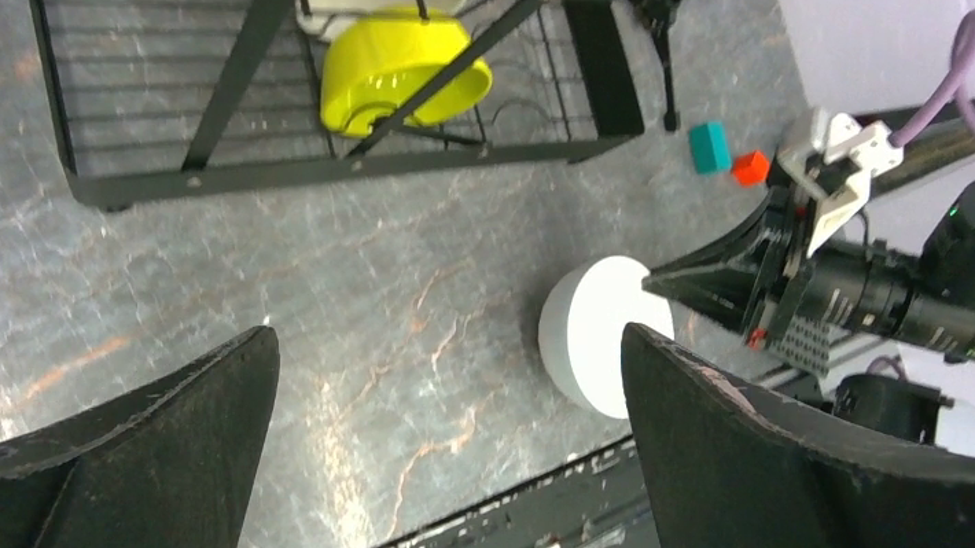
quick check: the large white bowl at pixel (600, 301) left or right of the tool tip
In this image, the large white bowl at pixel (600, 301) sits on the gripper's right.

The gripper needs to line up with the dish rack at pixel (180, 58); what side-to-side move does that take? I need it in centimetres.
Measured left/right from the fingertips, the dish rack at pixel (180, 58) sits 17.2 cm left.

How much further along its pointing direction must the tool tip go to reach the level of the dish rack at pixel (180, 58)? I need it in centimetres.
To be level with the dish rack at pixel (180, 58), the gripper must still advance 26.2 cm.

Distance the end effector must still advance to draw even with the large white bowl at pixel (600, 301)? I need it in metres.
The axial distance from the jaws to the large white bowl at pixel (600, 301) is 0.179 m.

